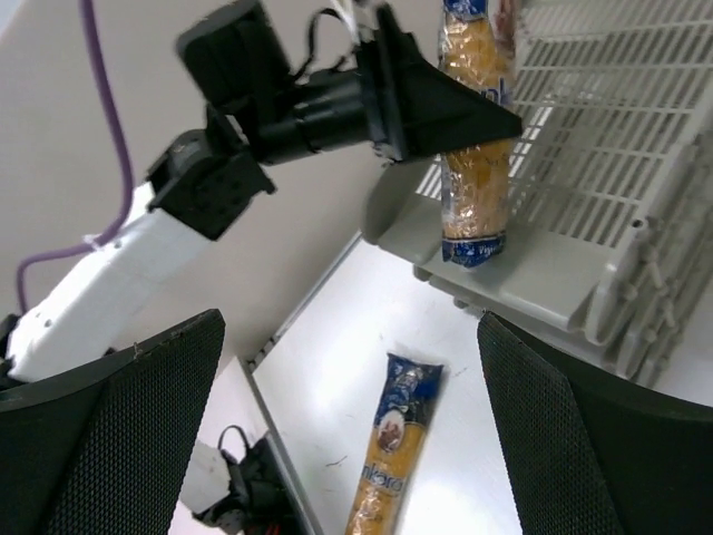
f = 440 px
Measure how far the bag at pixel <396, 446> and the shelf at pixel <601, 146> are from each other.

41.7 cm

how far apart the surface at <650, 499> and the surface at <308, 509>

66.8 cm

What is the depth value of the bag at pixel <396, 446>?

55.8 cm

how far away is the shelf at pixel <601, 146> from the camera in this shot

34.9 cm

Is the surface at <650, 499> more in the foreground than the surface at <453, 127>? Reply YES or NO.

YES

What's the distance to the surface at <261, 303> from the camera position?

83.8 cm

